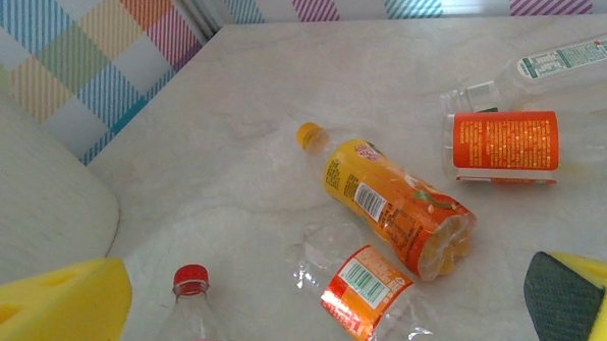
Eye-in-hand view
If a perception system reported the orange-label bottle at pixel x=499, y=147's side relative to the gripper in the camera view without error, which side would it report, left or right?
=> right
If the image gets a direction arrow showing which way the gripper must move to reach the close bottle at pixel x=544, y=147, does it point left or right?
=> right
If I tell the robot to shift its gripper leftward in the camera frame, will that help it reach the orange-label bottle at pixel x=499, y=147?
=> no
